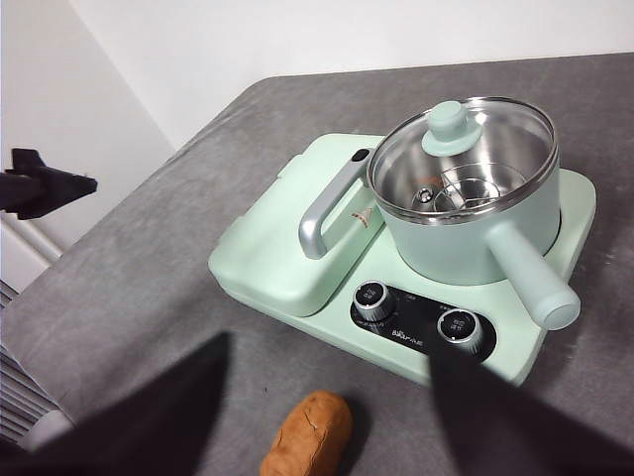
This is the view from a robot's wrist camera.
Across and up/down, how far is the potato at (313, 435) from where the TCP is pointing? (in mm) -> 10 mm left, 209 mm down
Tell me the distance between the camera and the steel handle at (311, 240). (in mm) -> approximately 427 mm
How far must I translate sideways so my jaws align with the steel handle at (311, 240)? (in mm) -> 13 mm left
how far in front of the tool tip is the potato at (313, 435), along the approach
(in mm) -> approximately 175 mm
